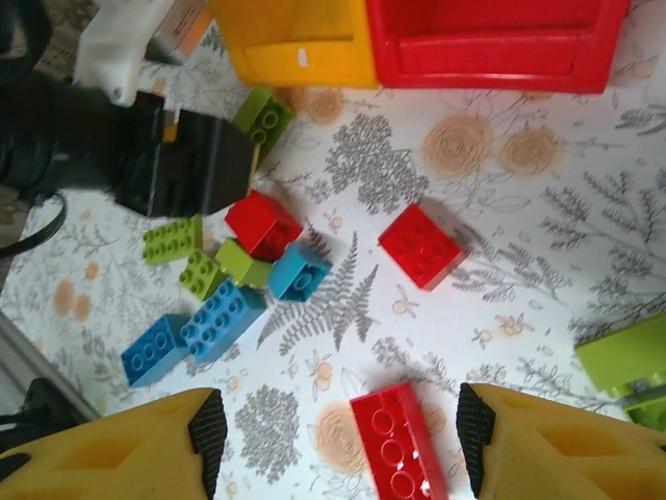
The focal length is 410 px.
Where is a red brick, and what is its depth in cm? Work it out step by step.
Pixel: (401, 458)
Edges: (367, 459), (431, 439)
Apparent size = sqrt((431 - 367)^2 + (459 - 439)^2) = 67 px
Real size: about 3.6 cm
Distance = focal length * real size / apparent size = 410 * 3.6 / 67 = 22.0 cm
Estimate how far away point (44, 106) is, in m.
0.18
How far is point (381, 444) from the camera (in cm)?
22.0
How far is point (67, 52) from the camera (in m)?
0.55
